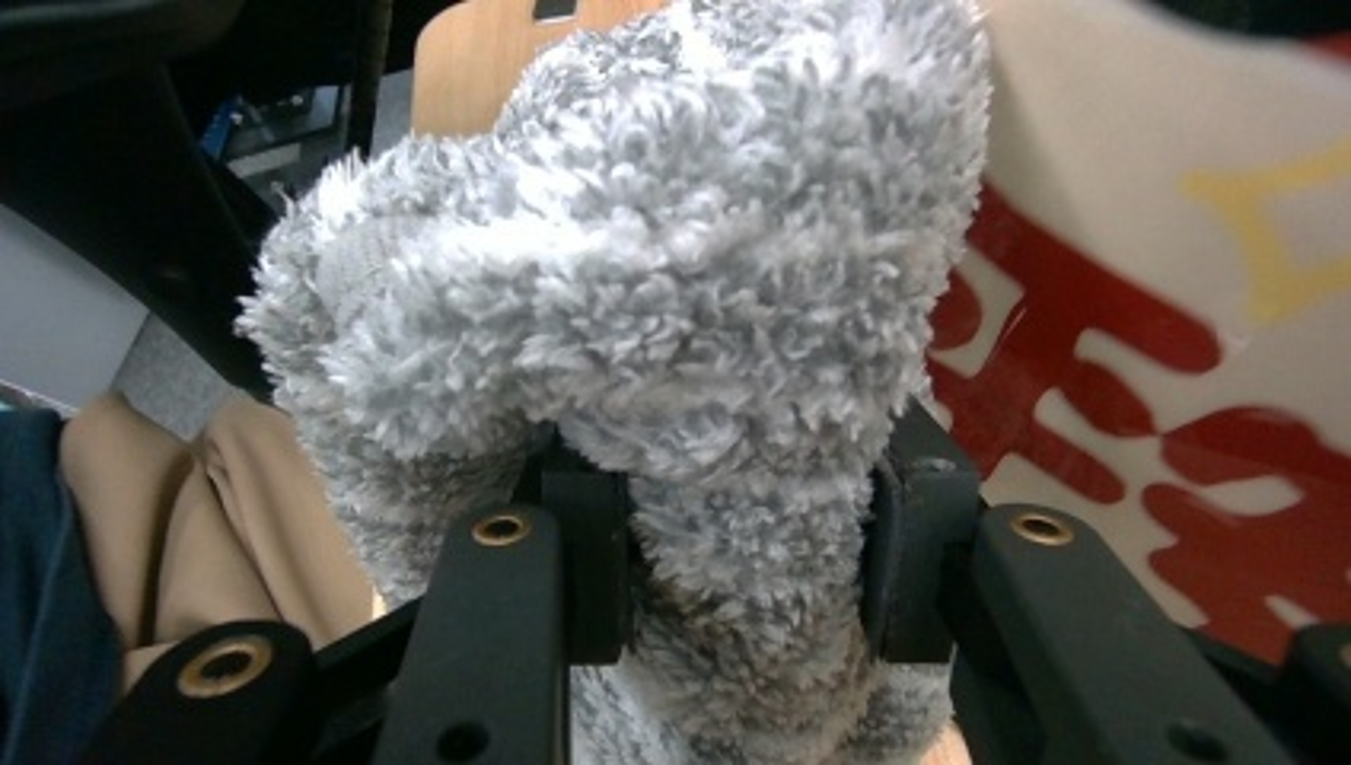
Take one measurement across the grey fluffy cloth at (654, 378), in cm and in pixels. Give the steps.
True size ≈ 7.5 cm
Endpoints: (271, 372), (921, 383)
Apparent size = √((921 − 271)² + (383 − 372)²) = 650 px
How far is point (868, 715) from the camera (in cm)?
9.3
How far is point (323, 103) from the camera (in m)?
1.36
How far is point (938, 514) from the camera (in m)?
0.07
